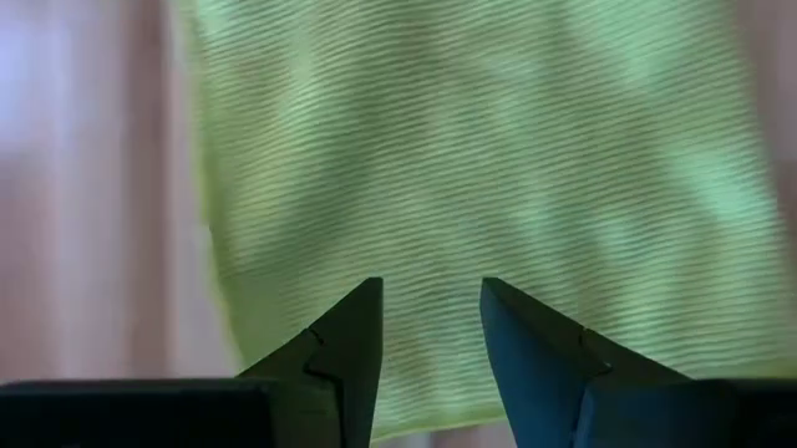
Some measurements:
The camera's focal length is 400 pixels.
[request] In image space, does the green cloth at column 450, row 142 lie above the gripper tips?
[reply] Yes
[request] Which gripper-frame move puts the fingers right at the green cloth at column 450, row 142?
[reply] Right: 0.4cm / up: 3.9cm / forward: 2.2cm
